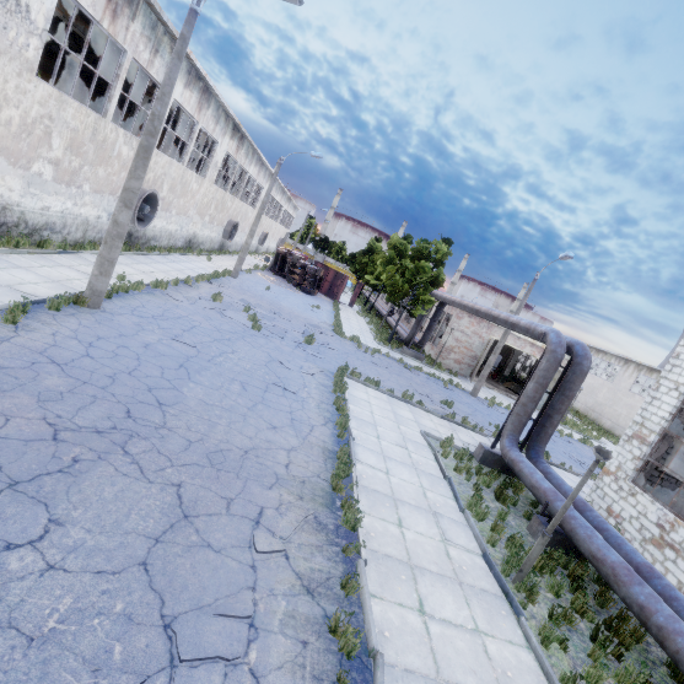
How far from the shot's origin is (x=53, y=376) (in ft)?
25.9

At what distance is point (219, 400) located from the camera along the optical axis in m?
9.85

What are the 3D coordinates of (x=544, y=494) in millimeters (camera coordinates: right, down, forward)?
(5418, 4058, 10274)

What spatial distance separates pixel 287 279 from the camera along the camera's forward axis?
41.4 m

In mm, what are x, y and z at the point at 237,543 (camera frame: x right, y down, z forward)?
(-1521, 2955, 5891)

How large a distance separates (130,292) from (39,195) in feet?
14.6

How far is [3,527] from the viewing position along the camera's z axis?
15.4 feet

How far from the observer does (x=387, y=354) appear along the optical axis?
25502 mm

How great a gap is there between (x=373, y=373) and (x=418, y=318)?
445 inches

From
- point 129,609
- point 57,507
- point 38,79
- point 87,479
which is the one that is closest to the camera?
point 129,609

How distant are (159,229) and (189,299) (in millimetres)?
9546

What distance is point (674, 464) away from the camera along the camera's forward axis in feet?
45.2

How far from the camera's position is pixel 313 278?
38395 millimetres

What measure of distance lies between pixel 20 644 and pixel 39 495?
77.7 inches

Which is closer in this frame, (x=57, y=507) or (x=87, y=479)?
(x=57, y=507)

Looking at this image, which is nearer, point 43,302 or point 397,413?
point 43,302

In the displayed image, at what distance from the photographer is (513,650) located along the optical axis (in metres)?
6.16

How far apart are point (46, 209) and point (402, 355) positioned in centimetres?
2154

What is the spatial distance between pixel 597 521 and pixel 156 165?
23.9 m

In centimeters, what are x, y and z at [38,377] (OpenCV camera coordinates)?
(-566, 66, 766)

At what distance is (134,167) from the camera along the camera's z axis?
36.3 ft

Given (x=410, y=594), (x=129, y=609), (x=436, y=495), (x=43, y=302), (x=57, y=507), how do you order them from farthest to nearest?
(x=43, y=302) → (x=436, y=495) → (x=410, y=594) → (x=57, y=507) → (x=129, y=609)

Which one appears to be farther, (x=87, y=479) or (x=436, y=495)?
(x=436, y=495)
